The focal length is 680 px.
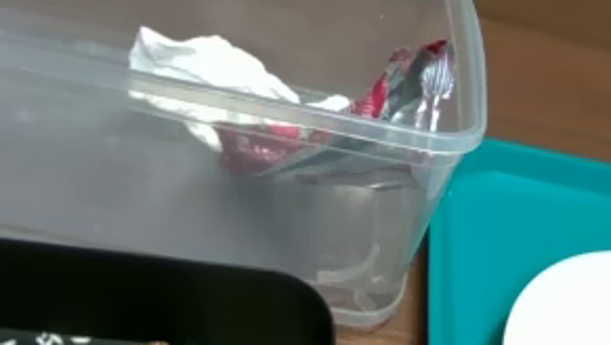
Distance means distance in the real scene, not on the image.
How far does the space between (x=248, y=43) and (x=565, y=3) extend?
0.32m

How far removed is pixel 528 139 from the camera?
1.480 ft

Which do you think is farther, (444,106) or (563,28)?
(563,28)

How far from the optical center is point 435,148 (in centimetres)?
24.1

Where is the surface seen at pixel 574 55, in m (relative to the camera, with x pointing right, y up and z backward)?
(0.232, 0.101, -0.570)

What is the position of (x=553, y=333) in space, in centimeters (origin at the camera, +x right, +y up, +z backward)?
(11.1, -7.2, -29.4)

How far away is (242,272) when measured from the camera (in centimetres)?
25.9

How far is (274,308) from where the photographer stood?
0.27m

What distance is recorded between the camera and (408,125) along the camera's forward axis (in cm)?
26.2

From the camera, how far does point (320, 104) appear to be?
422 millimetres

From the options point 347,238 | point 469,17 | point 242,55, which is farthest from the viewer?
point 242,55

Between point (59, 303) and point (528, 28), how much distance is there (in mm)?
476

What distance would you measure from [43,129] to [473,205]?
0.754 feet

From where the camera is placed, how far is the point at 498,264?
348mm

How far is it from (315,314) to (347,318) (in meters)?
0.04

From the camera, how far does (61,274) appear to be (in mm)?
260

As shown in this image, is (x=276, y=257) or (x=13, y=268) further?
(x=276, y=257)

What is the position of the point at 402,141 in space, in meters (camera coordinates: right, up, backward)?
(0.035, 0.011, -0.239)

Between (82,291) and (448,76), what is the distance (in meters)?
0.16

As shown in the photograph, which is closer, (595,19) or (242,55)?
(242,55)

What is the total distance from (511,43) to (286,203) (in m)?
0.37

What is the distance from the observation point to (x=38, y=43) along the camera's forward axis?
42.9 cm

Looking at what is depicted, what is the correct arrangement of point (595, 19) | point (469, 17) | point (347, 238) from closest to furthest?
point (347, 238), point (469, 17), point (595, 19)
